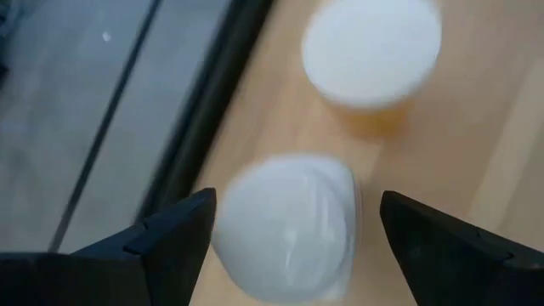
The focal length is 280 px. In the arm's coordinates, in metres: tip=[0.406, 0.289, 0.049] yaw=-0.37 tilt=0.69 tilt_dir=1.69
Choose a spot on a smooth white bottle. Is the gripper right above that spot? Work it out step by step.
Smooth white bottle: pixel (285, 229)
Going straight down, the gripper lands at: (299, 203)
Error right in the image ~ -0.001 m
Error up in the image ~ -0.010 m
Image right, in the arm's axes = (cos(yaw), sin(yaw)) = (cos(-0.37), sin(-0.37)) = (0.932, -0.362)
Image up, in the arm's axes = (-sin(yaw), cos(yaw)) = (0.362, 0.932)
Move = error right * image right + error up * image up = -0.001 * (0.932, -0.362) + (-0.010) * (0.362, 0.932) = (-0.005, -0.009) m
Target = tip + move = (0.406, 0.289) + (-0.005, -0.009) = (0.401, 0.280) m
Distance to move = sqrt((-0.005)**2 + (-0.009)**2) = 0.010 m
Lined up (within 0.02 m)? 0.010 < 0.02, so yes
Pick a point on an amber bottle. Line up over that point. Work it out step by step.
Amber bottle: pixel (372, 63)
Going straight down, the gripper lands at: (299, 203)
Error right in the image ~ 0.032 m
Error up in the image ~ 0.045 m
Image right, in the arm's axes = (cos(yaw), sin(yaw)) = (cos(-0.37), sin(-0.37)) = (0.932, -0.362)
Image up, in the arm's axes = (-sin(yaw), cos(yaw)) = (0.362, 0.932)
Move = error right * image right + error up * image up = 0.032 * (0.932, -0.362) + 0.045 * (0.362, 0.932) = (0.046, 0.030) m
Target = tip + move = (0.406, 0.289) + (0.046, 0.030) = (0.452, 0.319) m
Distance to move = sqrt(0.046**2 + 0.030**2) = 0.055 m
Lined up before the move (within 0.02 m)? 0.055 >= 0.02, so no
